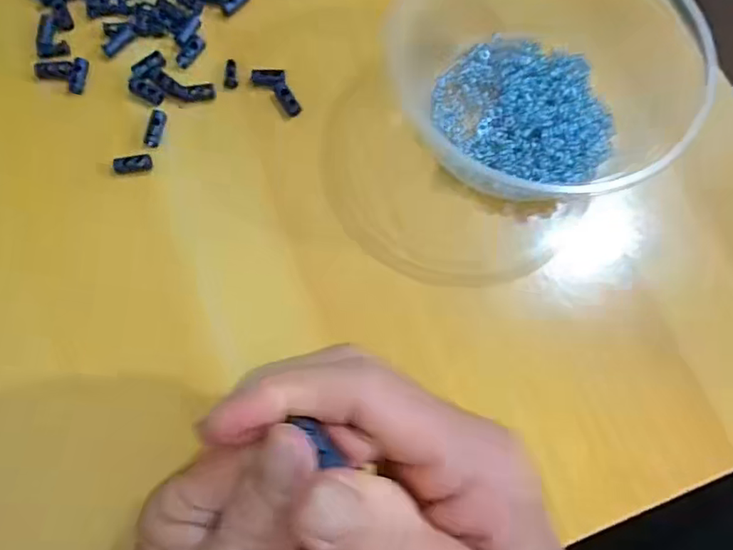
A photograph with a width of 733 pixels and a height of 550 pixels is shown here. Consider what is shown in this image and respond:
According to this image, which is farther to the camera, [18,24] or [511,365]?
[18,24]

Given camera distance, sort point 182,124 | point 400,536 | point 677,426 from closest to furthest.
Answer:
point 400,536 → point 677,426 → point 182,124

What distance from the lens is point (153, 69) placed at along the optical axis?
0.938ft

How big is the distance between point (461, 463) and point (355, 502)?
0.031m

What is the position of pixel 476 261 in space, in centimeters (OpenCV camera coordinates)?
(5.5, -0.7, 27.0)

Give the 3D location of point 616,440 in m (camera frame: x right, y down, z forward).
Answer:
(0.114, 0.075, 0.249)

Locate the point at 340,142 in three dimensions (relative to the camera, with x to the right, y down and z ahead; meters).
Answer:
(-0.014, -0.070, 0.284)

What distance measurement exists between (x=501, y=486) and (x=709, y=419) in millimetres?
162

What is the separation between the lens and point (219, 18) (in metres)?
0.298

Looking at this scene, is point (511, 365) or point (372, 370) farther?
point (511, 365)

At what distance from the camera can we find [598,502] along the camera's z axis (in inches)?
9.54

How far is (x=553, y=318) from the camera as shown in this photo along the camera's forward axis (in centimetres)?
26.2

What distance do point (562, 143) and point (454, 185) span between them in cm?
5.6

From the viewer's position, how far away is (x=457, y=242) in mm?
273

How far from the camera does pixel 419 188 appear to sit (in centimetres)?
28.2

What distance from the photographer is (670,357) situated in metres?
0.256

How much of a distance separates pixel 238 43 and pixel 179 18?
36 mm

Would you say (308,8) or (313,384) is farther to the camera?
(308,8)

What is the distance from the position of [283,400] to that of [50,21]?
0.899 ft

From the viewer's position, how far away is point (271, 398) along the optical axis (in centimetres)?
14.3

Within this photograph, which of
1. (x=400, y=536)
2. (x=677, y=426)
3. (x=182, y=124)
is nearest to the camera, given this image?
(x=400, y=536)

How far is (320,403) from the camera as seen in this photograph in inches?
5.67

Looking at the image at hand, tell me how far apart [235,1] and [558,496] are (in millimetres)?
302
